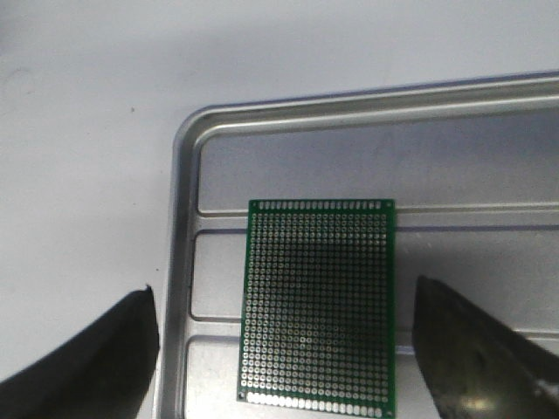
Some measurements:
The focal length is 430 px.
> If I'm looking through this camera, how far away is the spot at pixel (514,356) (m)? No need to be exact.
0.08 m
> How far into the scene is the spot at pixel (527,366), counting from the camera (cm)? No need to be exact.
7 cm
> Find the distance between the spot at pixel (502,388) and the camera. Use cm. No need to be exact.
7 cm
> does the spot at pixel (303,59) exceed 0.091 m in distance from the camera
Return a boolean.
true
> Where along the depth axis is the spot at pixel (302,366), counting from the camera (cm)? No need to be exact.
17 cm
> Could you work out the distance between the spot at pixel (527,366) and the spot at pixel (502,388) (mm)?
6 mm
